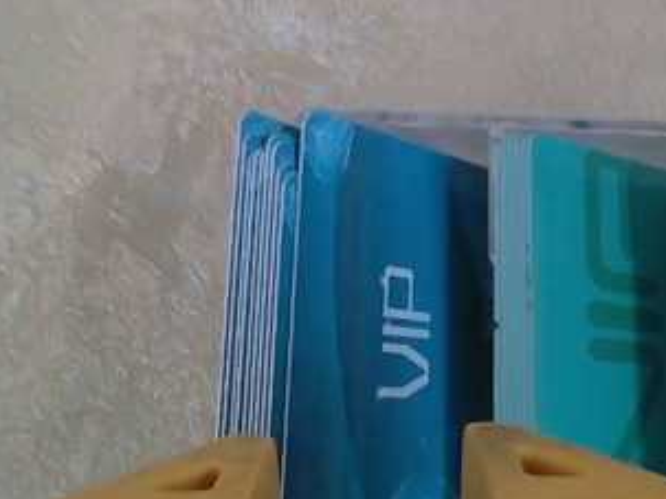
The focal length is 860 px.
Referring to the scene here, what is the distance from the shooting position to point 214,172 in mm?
213

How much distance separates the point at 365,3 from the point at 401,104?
0.029 meters

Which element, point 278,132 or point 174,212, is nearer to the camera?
point 278,132

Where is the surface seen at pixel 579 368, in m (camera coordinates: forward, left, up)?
(0.138, -0.039, -0.019)

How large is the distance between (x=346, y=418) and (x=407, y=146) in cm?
4.5

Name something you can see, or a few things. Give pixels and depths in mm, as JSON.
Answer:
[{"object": "teal card", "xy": [596, 313], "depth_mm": 141}, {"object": "shiny blue card", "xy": [387, 333], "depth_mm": 137}]

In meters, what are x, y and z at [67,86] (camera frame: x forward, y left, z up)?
(0.225, 0.070, 0.043)

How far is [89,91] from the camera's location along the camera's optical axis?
0.733ft

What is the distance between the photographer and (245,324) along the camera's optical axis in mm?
124

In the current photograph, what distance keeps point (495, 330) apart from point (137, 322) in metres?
0.105

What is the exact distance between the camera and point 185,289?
0.210m

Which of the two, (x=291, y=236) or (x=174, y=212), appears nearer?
(x=291, y=236)

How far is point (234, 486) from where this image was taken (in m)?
0.080

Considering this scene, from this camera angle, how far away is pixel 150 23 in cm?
22.3

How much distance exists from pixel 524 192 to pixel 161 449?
112 millimetres

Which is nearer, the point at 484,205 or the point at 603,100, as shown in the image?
the point at 484,205

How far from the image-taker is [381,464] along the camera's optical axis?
0.438ft

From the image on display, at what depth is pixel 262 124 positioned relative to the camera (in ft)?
0.425
